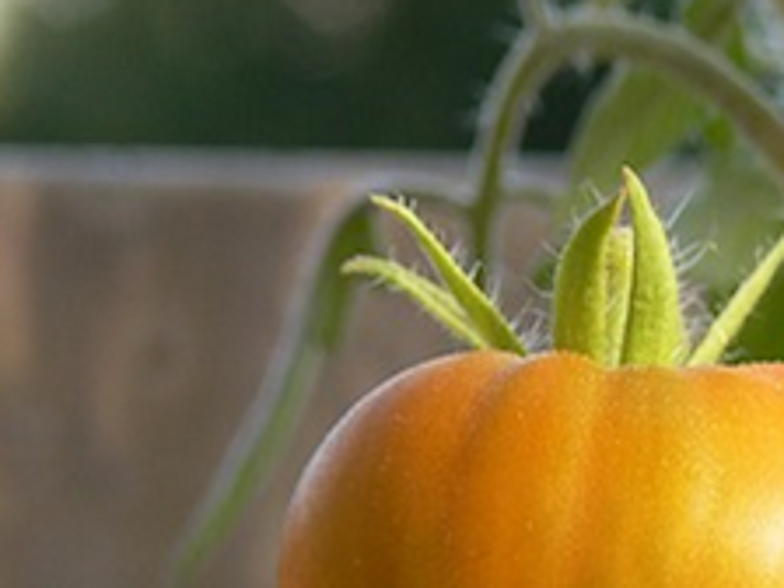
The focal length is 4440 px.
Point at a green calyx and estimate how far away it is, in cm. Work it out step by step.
Position in the image: (589, 285)
Endpoints: (344, 267), (764, 288)
Apparent size = √((764 - 344)² + (288 - 267)²) = 421 px
True size ≈ 3.6 cm
Depth = focal length × true size / apparent size = 4440 × 3.6 / 421 = 38.0 cm
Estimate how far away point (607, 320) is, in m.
0.384
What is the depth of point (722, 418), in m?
0.370
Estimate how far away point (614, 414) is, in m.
0.370
